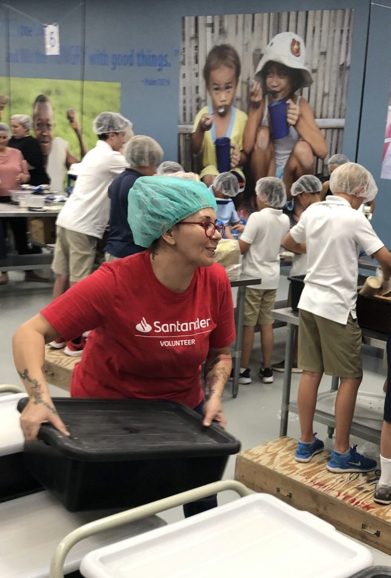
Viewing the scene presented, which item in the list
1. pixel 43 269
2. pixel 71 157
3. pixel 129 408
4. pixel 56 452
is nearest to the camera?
pixel 56 452

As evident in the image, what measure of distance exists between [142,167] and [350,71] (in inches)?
143

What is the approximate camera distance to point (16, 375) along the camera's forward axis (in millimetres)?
4324

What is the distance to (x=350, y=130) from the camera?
6605 mm

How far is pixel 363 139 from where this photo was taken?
648cm

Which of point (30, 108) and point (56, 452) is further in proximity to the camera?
point (30, 108)

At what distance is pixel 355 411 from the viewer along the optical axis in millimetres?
3350

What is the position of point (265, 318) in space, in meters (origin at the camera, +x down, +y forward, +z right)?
(0.21, 4.46, 0.50)

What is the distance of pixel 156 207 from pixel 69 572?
0.94 metres

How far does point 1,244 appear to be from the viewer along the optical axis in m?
6.04

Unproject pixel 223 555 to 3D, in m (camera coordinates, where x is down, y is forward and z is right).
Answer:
(0.50, 1.17, 0.05)

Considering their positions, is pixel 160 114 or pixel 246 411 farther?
pixel 160 114

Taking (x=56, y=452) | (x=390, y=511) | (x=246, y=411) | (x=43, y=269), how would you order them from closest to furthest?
(x=56, y=452) < (x=390, y=511) < (x=246, y=411) < (x=43, y=269)

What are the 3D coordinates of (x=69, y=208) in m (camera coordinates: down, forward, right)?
(-0.59, 4.56, -0.92)

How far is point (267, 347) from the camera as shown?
4.45 metres

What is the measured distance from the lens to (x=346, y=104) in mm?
6609

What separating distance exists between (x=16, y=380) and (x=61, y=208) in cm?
231

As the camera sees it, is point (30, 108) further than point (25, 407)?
Yes

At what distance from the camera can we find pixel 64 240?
464 cm

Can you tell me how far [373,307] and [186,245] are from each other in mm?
1461

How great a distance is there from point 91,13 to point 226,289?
26.8 feet

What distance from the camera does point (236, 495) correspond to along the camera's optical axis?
2928 millimetres

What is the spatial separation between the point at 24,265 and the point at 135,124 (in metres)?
3.42
